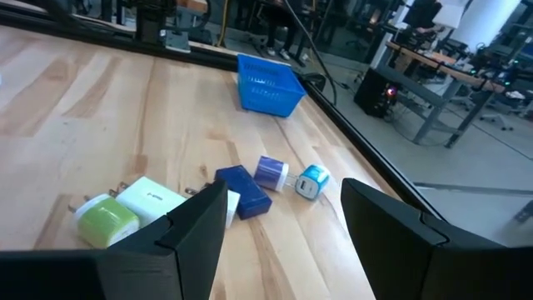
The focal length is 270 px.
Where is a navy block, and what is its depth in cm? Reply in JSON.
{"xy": [254, 202], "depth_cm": 26.7}
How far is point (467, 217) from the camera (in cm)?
209.3
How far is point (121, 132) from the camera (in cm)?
32.3
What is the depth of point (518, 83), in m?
2.996
